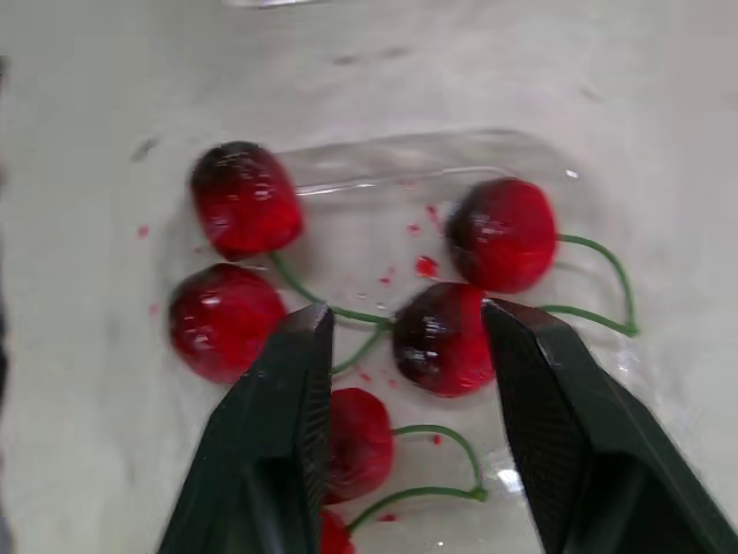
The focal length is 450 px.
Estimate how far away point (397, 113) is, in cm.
13.9
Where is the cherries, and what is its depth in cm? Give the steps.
Pixel: (438, 341)
Opposite edges: (434, 286), (447, 396)
Size in pixels = sqrt((447 - 434)^2 + (396 - 286)^2) = 111 px
Physical size ≈ 3.0 cm
Depth = focal length * physical size / size in pixels = 450 * 3.0 / 111 = 12.2 cm
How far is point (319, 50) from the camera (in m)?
0.138
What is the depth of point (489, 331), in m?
0.096
